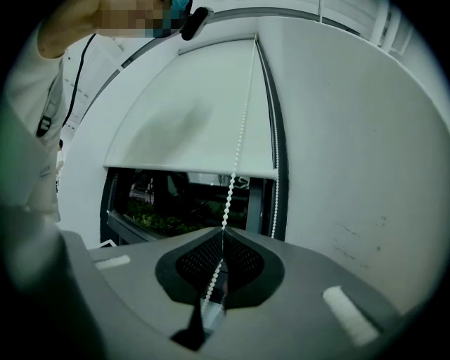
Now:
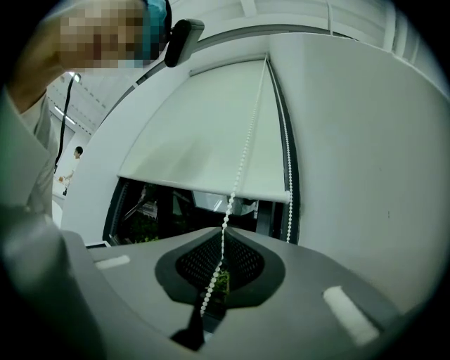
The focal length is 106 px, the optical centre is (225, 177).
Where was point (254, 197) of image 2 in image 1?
moved
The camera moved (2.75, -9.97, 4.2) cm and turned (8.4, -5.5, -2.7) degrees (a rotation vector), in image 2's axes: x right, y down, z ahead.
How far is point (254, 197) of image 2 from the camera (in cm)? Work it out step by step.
Match in image 1: it moved, so can't triangulate
Depth ~ 11.6 cm
